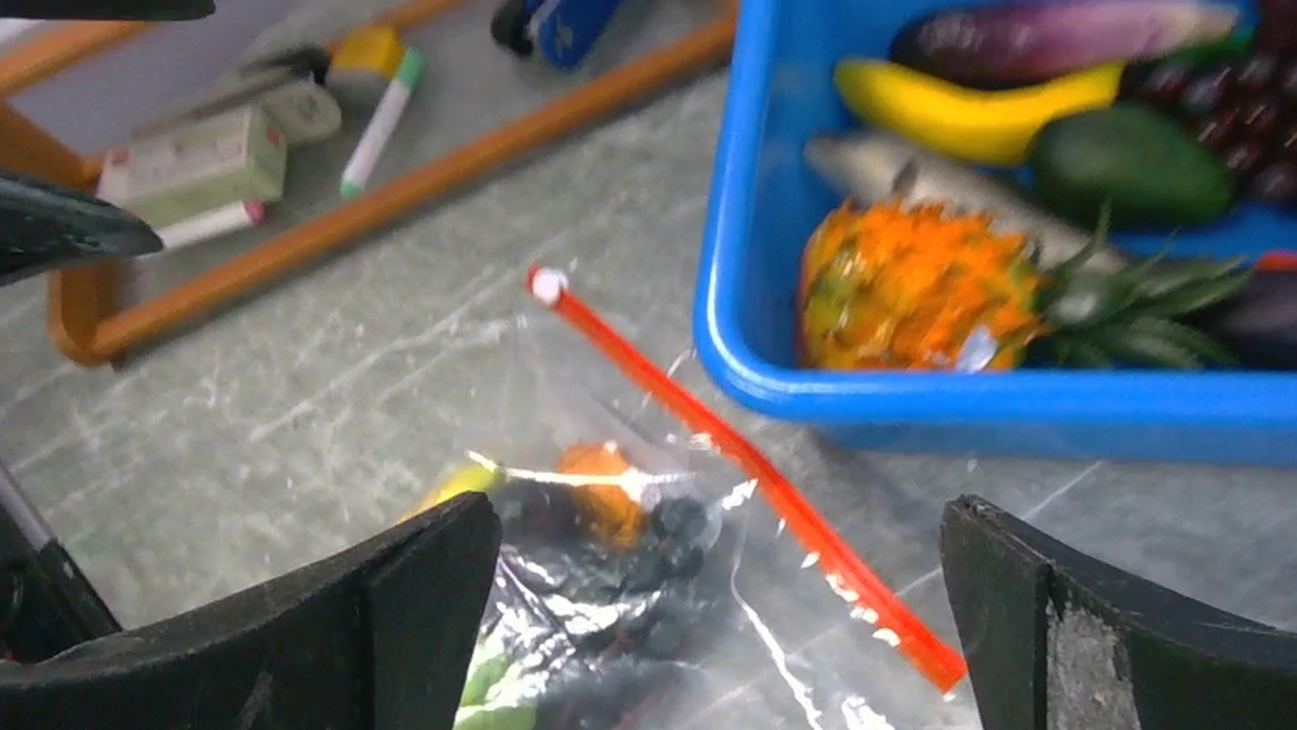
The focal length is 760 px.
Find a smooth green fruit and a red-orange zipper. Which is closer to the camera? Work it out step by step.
Smooth green fruit: at (1115, 158), depth ≈ 35.7 cm
Red-orange zipper: at (935, 657), depth ≈ 24.6 cm
Depths: 24.6 < 35.7
Answer: red-orange zipper
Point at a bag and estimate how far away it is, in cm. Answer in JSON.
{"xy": [697, 690], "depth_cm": 35.3}
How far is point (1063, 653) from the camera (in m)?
0.092
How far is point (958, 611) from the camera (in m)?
0.138
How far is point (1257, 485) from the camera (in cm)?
34.0
